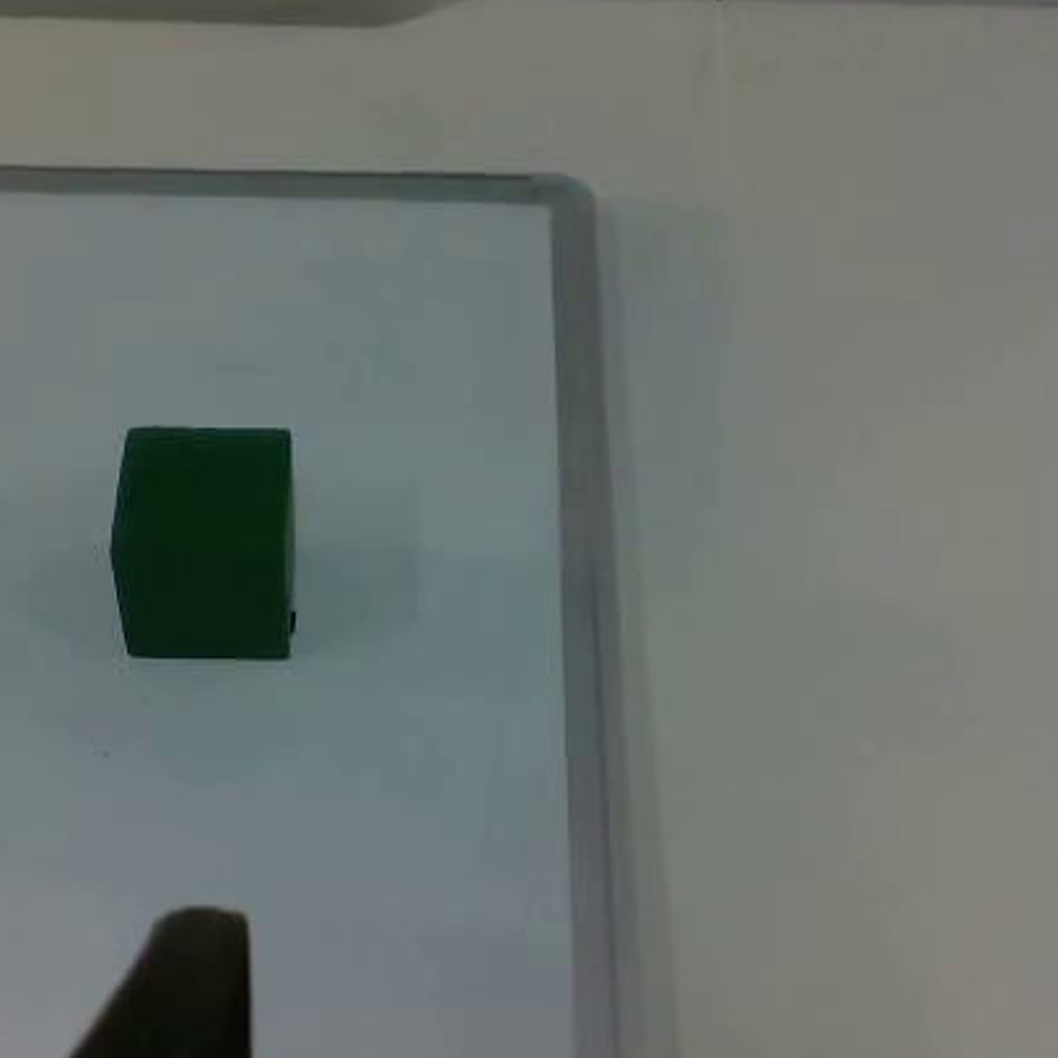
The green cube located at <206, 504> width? About 49 millimetres
